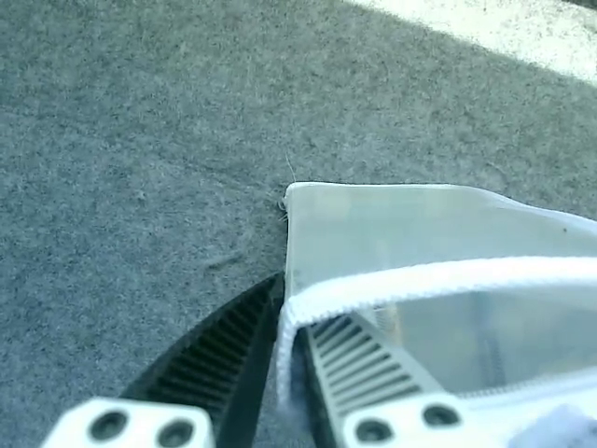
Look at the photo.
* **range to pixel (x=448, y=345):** 11 inches.
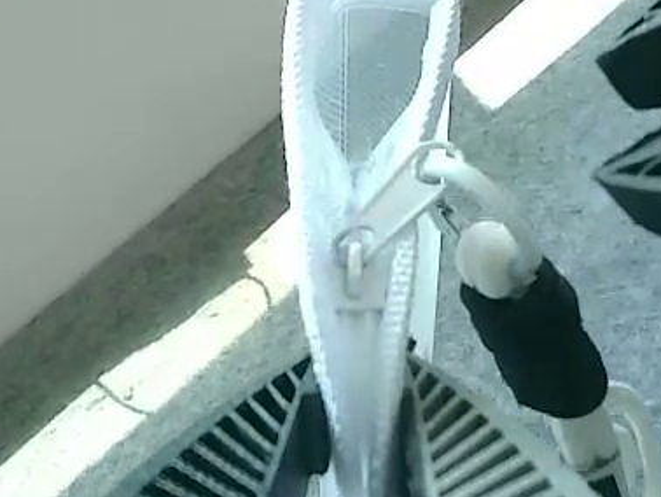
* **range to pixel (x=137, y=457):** 14 inches.
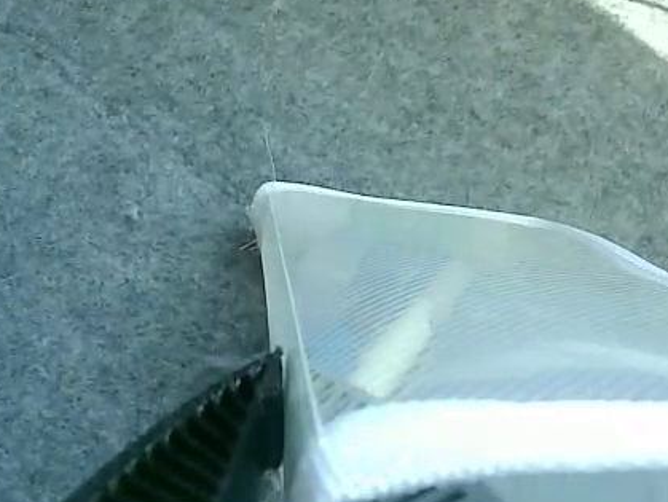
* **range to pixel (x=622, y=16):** 13 inches.
